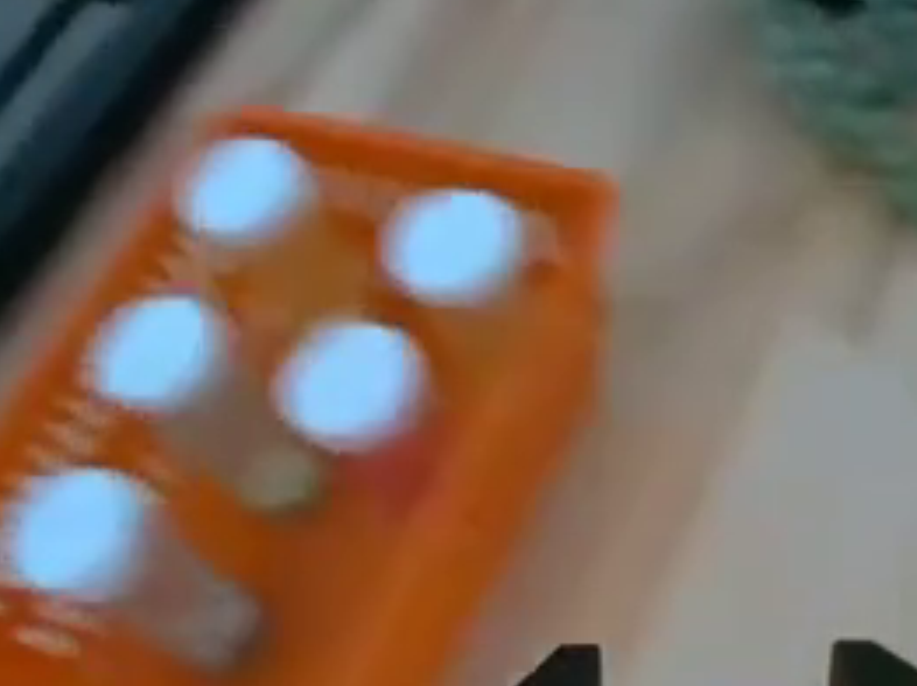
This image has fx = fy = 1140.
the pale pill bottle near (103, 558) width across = 0.9 inches
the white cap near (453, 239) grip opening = 1.2 inches
